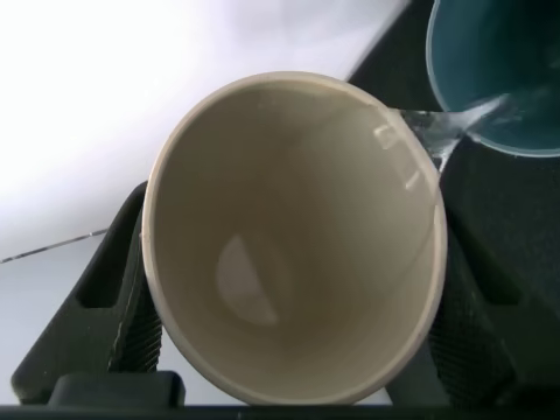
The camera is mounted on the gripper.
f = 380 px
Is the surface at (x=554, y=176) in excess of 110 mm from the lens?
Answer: Yep.
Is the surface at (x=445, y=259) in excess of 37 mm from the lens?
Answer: Yep.
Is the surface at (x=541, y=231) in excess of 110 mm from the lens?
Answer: Yep.
